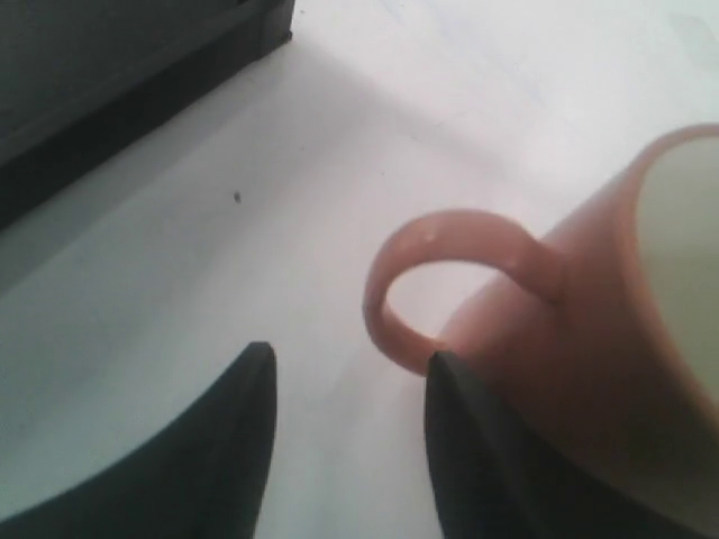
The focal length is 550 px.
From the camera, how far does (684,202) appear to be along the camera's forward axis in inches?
3.89

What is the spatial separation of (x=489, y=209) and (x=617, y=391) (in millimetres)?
128

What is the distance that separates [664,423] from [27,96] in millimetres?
180

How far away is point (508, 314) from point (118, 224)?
119mm

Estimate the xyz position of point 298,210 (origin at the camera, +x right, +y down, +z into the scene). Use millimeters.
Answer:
(-20, -12, 188)

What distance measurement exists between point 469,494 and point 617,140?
8.04 inches

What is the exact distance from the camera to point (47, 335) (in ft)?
0.485

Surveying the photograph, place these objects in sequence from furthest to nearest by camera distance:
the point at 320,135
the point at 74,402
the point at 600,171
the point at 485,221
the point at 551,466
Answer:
the point at 600,171 → the point at 320,135 → the point at 74,402 → the point at 485,221 → the point at 551,466

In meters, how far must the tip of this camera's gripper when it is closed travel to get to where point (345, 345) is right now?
0.046

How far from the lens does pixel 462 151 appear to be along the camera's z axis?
0.222 metres

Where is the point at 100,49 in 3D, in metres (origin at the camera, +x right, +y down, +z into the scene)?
(-0.084, -0.064, 0.183)

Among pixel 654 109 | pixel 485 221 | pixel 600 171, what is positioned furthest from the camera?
pixel 654 109

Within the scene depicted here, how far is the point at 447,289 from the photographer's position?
18.5 centimetres

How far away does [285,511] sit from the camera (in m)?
0.140

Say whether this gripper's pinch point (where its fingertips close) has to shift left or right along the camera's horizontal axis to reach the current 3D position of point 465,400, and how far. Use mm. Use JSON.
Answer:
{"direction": "right", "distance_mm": 19}

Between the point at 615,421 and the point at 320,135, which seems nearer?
the point at 615,421

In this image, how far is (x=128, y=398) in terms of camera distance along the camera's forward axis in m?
0.145

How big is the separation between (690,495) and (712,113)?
0.835 ft

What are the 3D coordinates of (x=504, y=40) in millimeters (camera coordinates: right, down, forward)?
(71, -99, 269)

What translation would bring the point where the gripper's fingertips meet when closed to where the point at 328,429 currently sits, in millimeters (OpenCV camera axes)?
(-8, 18, 32)

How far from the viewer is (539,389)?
10.3cm

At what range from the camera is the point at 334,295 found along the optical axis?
174mm

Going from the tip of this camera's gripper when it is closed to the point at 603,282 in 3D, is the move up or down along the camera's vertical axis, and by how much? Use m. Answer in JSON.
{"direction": "up", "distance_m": 0.026}

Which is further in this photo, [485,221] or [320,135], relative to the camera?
[320,135]

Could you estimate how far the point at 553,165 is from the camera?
0.231 meters

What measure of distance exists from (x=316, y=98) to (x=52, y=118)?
95 mm

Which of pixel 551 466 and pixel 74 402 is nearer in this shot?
pixel 551 466
